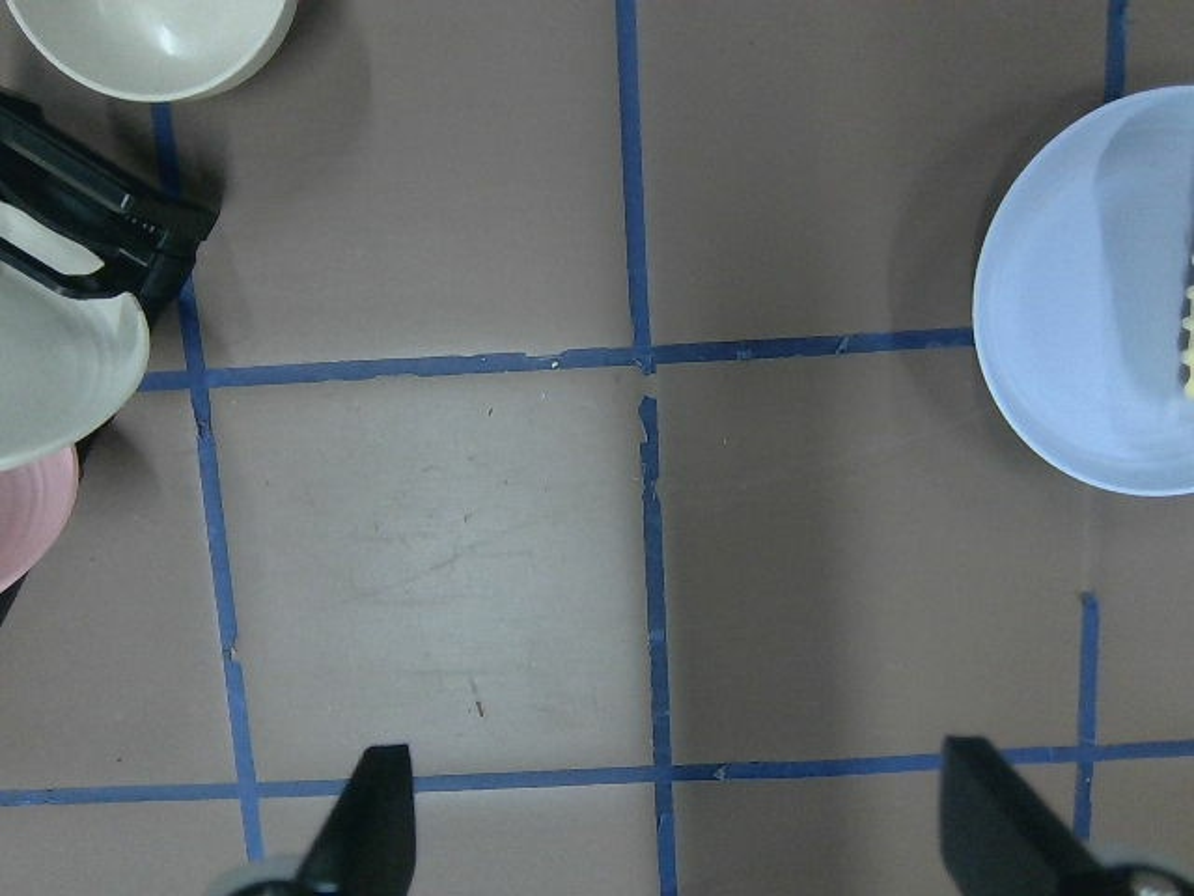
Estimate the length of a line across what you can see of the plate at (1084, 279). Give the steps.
Actual size ≈ 17.9 cm
Edges: (1083, 118), (1083, 480)
Size in pixels = 480 − 118 = 362 px
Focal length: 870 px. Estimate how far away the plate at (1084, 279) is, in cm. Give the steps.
Distance from the camera = focal length × actual size / size in pixels = 870 × 17.9 / 362 = 43.0 cm
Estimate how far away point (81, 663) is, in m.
0.49
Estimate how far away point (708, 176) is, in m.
0.45
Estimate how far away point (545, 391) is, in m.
0.47
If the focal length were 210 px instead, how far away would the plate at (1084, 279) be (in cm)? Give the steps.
Distance from the camera = focal length × actual size / size in pixels = 210 × 17.9 / 362 = 10.4 cm
